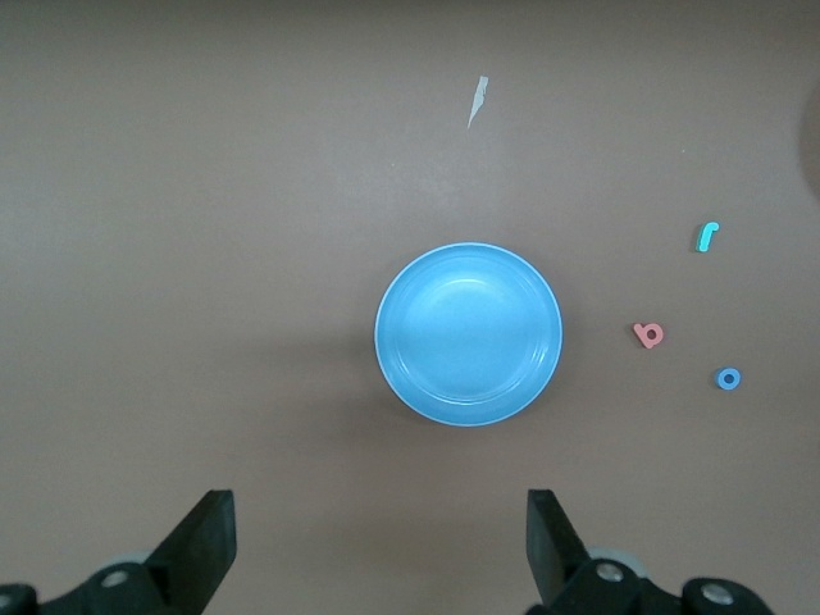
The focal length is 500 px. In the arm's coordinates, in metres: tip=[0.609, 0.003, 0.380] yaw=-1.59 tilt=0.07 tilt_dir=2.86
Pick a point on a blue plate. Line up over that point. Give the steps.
Blue plate: pixel (468, 320)
Where the gripper would land: (411, 314)
Error right in the picture ≈ 0.062 m
Error up in the picture ≈ -0.009 m
Picture right, in the arm's axes = (cos(yaw), sin(yaw)) = (cos(-1.59), sin(-1.59)) = (-0.019, -1.000)
Picture up, in the arm's axes = (-sin(yaw), cos(yaw)) = (1.000, -0.019)
Move = error right × picture right + error up × picture up = 0.062 × (-0.019, -1.000) + (-0.009) × (1.000, -0.019) = (-0.010, -0.062) m
Goal = tip + move = (0.609, 0.003) + (-0.010, -0.062) = (0.599, -0.059) m
Length of the move = √((-0.010)² + (-0.062)²) = 0.063 m
Lined up already (within 0.02 m)? 0.063 ≥ 0.02, so no
